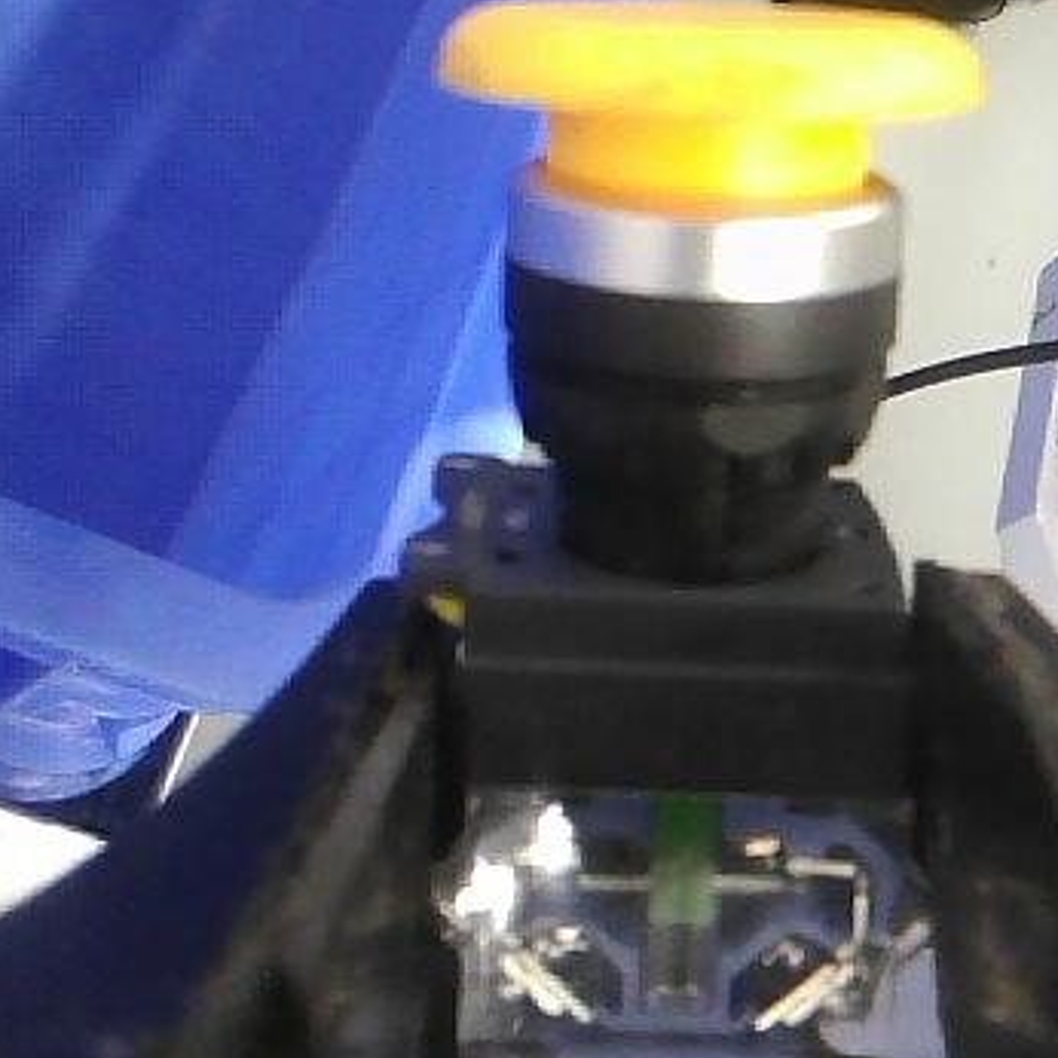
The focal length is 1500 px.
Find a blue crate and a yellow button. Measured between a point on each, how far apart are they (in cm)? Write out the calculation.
Blue crate: pixel (99, 209), depth ≈ 37.8 cm
Yellow button: pixel (683, 102), depth ≈ 9.5 cm
Gap across the image ≈ 14.6 cm
Depth gap = 37.8 − 9.5 = 28.3 cm
Distance = √(gap across the image² + depth gap²) = √(14.6² + 28.3²) = 31.8 cm
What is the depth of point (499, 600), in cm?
10.6
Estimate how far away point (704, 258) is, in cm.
9.8
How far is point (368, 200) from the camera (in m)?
0.39
